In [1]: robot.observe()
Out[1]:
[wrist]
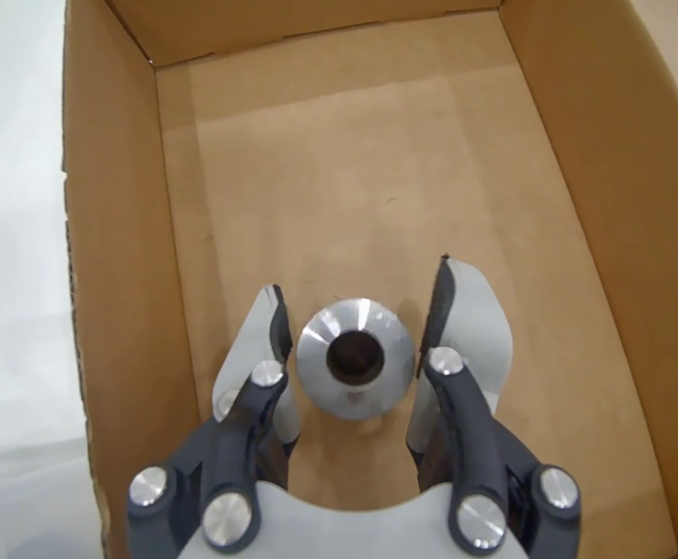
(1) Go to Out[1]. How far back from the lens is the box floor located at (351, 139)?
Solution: The depth of the box floor located at (351, 139) is 17.4 cm.
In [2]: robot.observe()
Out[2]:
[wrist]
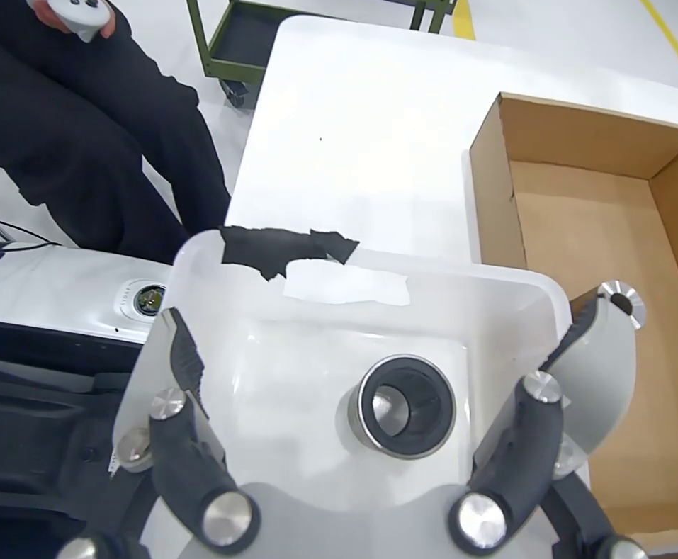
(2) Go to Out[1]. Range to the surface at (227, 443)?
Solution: The estimated depth of the surface at (227, 443) from the camera is 7.2 cm.
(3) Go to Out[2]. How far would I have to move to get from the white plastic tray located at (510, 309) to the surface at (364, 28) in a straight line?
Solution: The vector from the white plastic tray located at (510, 309) to the surface at (364, 28) has a length of 39.3 cm.
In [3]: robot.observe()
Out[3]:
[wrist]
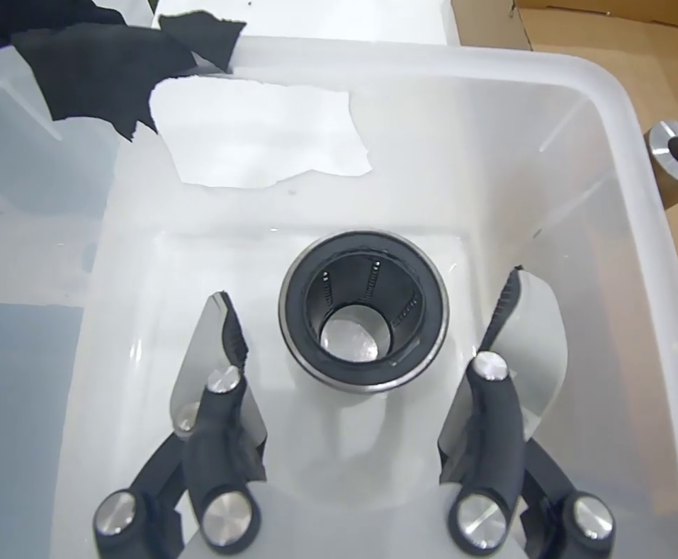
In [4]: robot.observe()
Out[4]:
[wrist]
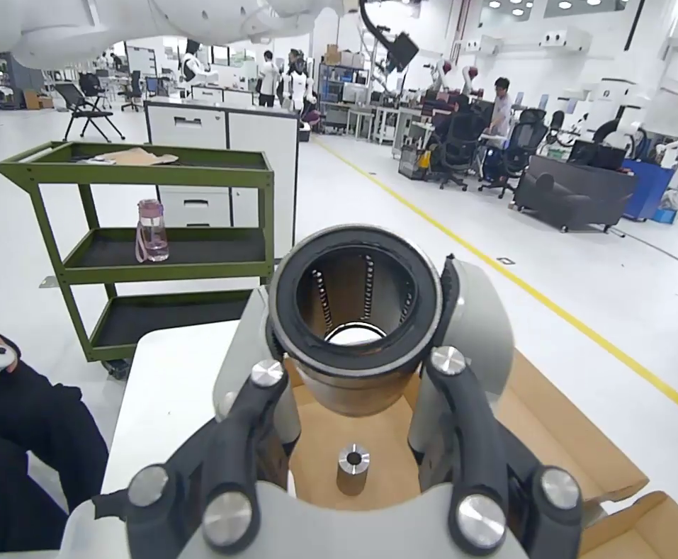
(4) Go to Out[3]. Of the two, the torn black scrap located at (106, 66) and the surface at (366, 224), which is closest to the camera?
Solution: In the depth comparison of the torn black scrap located at (106, 66) and the surface at (366, 224), the closer one is the torn black scrap located at (106, 66).
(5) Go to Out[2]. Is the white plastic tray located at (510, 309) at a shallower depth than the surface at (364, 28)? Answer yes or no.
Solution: Yes.
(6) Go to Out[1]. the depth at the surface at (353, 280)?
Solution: The surface at (353, 280) is at a depth of 16.0 cm.
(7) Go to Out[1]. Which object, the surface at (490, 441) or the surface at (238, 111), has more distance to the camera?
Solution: Checking the surface at (490, 441) against the surface at (238, 111), the farther from the camera turns out to be the surface at (238, 111).
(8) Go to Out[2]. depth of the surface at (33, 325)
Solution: The surface at (33, 325) is at a depth of 47.9 cm.
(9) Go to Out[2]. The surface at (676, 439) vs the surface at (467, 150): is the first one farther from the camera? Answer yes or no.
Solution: No.
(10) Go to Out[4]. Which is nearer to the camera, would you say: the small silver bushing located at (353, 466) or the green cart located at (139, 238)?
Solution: Out of the small silver bushing located at (353, 466) and the green cart located at (139, 238), closest to the camera is the small silver bushing.
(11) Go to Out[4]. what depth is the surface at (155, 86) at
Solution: The surface at (155, 86) is at a depth of 475.1 cm.
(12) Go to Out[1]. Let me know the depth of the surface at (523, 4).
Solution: Seen from the camera, the surface at (523, 4) lies at a depth of 16.2 cm.
